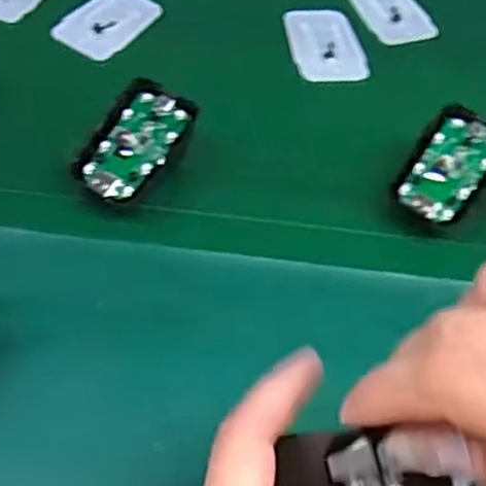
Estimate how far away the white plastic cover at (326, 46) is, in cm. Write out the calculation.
Edge pixels: (284, 14), (368, 76)
Physical size ≈ 6.8 cm
Size in the image = √((368 - 284)² + (76 - 14)²) = 104 px
Focal length ≈ 770 px
Depth = focal length × physical size / size in the image = 770 × 6.8 / 104 = 50.3 cm
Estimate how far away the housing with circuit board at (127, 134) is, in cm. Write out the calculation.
Edge pixels: (171, 94), (97, 199)
Physical size ≈ 6.7 cm
Size in the image = √((171 - 97)² + (199 - 94)²) = 128 px
Depth = focal length × physical size / size in the image = 770 × 6.7 / 128 = 40.3 cm
